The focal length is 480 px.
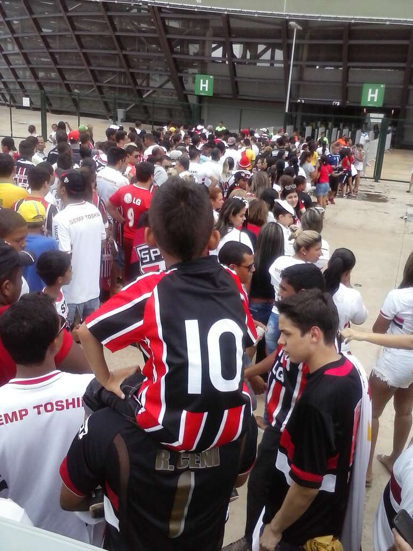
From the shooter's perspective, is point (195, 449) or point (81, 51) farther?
point (81, 51)

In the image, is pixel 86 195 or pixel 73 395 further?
pixel 86 195

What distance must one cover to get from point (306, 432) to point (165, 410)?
74 centimetres

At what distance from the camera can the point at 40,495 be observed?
2.07m

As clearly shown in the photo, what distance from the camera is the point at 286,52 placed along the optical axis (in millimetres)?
24875

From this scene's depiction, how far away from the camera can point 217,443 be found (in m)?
1.62

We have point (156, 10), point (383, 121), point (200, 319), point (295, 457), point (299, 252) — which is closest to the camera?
point (200, 319)

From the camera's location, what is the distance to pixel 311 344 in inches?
83.0

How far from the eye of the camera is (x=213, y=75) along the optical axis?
89.4 feet

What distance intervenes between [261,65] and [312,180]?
16.4m

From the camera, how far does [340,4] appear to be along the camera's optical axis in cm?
2072

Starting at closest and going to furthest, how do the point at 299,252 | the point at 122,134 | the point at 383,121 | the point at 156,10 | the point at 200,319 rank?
the point at 200,319 < the point at 299,252 < the point at 122,134 < the point at 383,121 < the point at 156,10

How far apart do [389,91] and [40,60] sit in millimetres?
21049

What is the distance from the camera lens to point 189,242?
5.45 ft

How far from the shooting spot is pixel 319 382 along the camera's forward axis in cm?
203

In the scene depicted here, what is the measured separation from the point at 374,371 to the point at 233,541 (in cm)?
149

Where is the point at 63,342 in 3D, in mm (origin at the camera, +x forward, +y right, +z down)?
(2482, -738, 345)

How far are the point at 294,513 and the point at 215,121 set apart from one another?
29270mm

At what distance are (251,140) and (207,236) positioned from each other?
44.0 feet

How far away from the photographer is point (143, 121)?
29.6 m

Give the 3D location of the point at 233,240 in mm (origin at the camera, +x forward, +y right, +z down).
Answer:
(4281, 244, -311)

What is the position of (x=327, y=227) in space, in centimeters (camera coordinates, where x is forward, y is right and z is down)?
(1092, 274, -108)
